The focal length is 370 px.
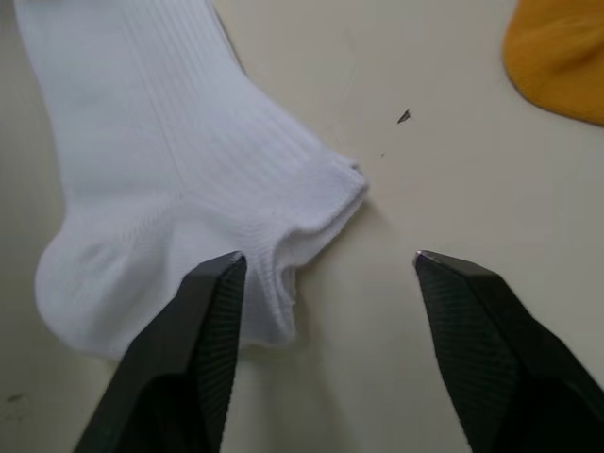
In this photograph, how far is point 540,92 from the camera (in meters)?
0.13

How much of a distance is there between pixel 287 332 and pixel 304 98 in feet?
0.29

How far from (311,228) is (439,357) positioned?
46mm

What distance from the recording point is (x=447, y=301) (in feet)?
0.26

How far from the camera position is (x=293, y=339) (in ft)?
0.34

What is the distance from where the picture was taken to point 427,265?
0.09 m

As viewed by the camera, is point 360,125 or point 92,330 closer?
point 92,330

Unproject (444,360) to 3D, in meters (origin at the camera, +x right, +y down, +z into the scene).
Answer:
(0.032, 0.030, 0.082)

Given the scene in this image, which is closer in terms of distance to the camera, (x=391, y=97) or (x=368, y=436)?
(x=368, y=436)

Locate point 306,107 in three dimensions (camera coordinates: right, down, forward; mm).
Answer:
(2, -45, 142)

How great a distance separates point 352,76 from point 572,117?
0.08 meters

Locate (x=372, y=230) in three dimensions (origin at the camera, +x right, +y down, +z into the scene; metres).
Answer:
(0.022, 0.002, 0.116)

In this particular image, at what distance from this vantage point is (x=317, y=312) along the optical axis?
10.7 cm

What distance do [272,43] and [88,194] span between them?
0.316ft

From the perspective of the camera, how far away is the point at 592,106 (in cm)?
12.5

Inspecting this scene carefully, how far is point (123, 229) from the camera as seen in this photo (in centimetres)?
10.9

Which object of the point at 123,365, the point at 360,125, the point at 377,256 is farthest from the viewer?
the point at 360,125

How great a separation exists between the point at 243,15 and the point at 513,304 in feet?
0.54

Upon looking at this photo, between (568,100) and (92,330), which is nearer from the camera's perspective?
(92,330)

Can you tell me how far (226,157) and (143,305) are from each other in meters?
0.06

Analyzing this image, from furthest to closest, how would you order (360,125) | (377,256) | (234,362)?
(360,125) → (377,256) → (234,362)

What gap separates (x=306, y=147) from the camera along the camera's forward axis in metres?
0.12

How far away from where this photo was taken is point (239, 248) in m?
0.11
